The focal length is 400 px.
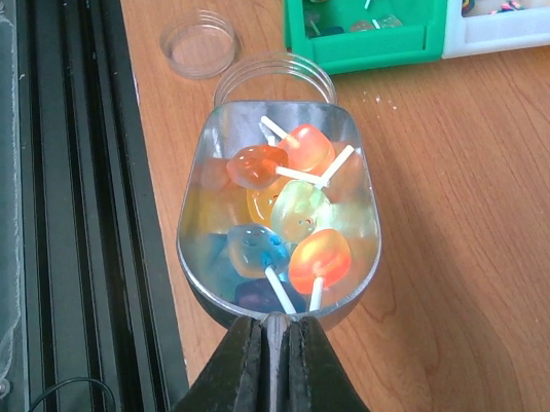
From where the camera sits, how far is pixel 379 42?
0.31 metres

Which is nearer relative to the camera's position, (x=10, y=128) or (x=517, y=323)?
(x=517, y=323)

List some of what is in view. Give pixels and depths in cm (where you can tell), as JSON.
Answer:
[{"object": "black rail", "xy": [67, 209], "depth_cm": 30.7}, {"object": "small clear jar", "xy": [272, 71]}, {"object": "silver metal scoop", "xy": [212, 250], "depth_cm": 11.9}]

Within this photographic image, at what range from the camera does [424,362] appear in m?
0.26

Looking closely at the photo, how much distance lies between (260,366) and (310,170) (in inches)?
3.23

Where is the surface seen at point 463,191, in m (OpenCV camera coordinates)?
(0.143, -0.011, 0.306)

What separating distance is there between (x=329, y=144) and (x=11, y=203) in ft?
0.90

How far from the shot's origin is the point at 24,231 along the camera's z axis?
0.981 ft

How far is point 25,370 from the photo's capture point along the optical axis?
0.857 feet

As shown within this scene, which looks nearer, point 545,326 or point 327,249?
point 327,249

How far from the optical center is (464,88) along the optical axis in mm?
341

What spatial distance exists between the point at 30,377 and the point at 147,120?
0.668 feet

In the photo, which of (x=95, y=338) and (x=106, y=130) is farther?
(x=106, y=130)

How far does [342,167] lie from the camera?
0.14 m

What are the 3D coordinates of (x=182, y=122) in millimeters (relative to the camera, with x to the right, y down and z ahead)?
(-77, -69, 332)

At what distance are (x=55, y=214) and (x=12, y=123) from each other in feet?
0.32

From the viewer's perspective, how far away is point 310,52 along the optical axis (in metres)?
0.30

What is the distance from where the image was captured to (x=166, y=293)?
286 mm
